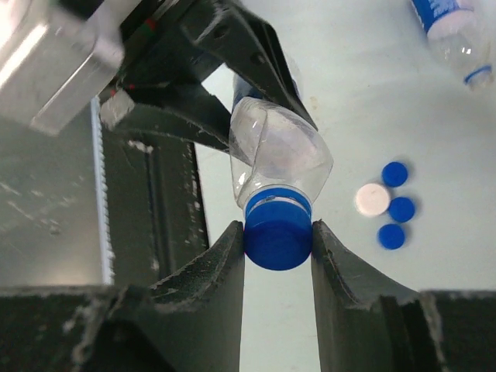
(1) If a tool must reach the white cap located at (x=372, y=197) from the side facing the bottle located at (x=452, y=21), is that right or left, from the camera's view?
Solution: Right
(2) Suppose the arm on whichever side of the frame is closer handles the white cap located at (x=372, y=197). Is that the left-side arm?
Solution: No
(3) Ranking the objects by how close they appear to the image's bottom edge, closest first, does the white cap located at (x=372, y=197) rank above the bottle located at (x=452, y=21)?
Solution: Yes
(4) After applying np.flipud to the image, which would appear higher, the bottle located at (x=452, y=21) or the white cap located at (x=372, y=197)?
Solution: The white cap
